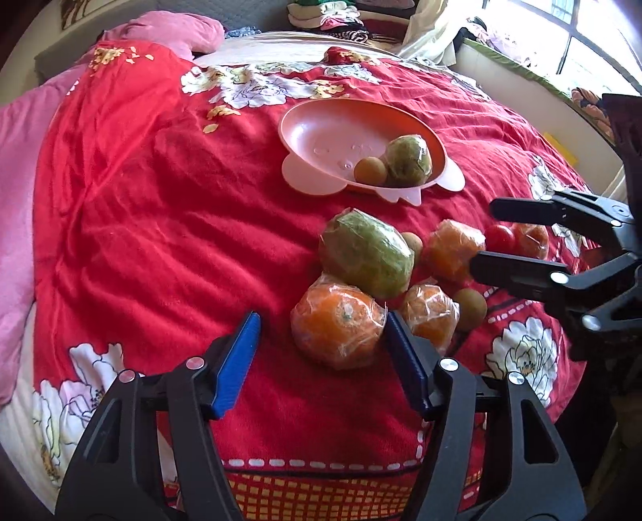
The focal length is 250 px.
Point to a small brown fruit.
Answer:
(370,170)

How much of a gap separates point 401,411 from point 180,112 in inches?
14.85

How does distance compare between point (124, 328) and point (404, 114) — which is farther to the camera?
point (404, 114)

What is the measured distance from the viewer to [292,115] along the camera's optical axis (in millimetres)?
199

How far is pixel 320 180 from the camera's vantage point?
16.2 cm

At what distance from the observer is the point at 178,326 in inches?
4.01

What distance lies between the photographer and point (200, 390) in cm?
6.5

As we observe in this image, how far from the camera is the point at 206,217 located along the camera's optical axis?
0.506ft

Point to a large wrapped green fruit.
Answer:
(365,253)

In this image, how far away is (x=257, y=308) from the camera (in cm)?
12.0

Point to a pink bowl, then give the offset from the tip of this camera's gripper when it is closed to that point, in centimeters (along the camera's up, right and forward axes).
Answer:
(321, 132), offset (15.0, 0.1, 8.1)

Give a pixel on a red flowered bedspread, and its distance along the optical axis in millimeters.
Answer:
[160, 209], 163 millimeters

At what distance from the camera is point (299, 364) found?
10.7cm

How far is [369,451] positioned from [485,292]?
12.9 cm

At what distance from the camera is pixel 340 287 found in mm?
115

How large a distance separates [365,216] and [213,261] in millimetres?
90

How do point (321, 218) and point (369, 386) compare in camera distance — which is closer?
point (369, 386)

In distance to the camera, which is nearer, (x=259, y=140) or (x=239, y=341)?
(x=239, y=341)

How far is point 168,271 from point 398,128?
0.244m

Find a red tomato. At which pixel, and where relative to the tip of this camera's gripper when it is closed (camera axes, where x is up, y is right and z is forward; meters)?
[499,238], offset (0.049, 0.139, 0.024)

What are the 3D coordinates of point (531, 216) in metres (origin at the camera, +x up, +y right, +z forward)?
(0.029, 0.150, 0.127)

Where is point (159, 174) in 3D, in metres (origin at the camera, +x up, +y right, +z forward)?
(0.072, -0.141, 0.174)
